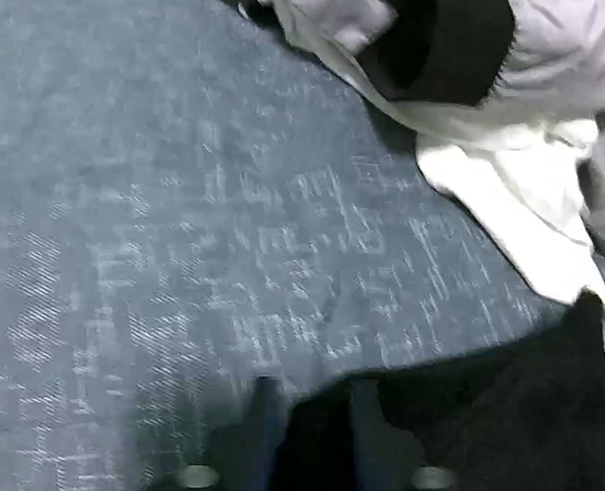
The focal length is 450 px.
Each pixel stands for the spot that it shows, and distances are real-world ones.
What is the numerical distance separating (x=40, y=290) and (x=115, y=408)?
0.06 m

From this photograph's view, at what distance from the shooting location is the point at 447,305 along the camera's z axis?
18.1cm

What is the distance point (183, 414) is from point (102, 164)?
4.63 inches

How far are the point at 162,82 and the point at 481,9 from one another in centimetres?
16.5

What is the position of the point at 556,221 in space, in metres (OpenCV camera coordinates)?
(0.129, -0.014, 0.203)

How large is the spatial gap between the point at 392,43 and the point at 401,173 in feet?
0.22

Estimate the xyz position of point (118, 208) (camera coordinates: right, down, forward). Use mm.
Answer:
(-77, -16, 176)

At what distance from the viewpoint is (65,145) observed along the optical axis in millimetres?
191

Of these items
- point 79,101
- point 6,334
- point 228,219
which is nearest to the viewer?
point 6,334

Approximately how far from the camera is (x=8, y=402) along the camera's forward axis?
12.4 centimetres

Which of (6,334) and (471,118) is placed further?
(471,118)

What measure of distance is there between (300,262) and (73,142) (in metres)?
0.12

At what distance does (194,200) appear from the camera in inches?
7.30

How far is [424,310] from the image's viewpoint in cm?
17.7

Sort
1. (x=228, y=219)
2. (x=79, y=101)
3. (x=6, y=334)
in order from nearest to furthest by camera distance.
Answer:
1. (x=6, y=334)
2. (x=228, y=219)
3. (x=79, y=101)

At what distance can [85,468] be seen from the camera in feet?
0.39

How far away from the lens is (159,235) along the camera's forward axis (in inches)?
6.80

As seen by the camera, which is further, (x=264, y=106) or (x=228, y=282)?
(x=264, y=106)

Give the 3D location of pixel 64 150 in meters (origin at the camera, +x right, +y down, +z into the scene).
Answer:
(-0.113, -0.046, 0.188)

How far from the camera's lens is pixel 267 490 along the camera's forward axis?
0.08 meters

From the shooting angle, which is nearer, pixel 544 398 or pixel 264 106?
pixel 544 398

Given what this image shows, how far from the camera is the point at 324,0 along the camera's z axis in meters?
0.22
